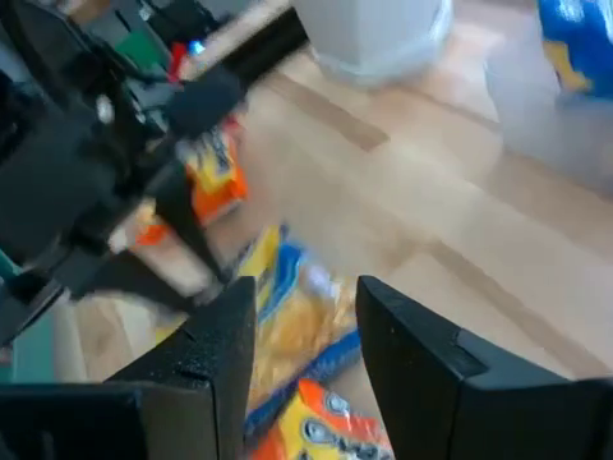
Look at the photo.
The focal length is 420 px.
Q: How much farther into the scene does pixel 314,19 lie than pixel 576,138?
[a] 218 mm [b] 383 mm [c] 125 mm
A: c
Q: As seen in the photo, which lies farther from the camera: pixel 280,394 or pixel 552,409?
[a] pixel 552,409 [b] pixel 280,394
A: b
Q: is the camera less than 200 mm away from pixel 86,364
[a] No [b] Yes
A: a
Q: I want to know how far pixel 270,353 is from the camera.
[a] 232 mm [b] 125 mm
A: a
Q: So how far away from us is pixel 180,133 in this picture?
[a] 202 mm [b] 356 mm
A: a
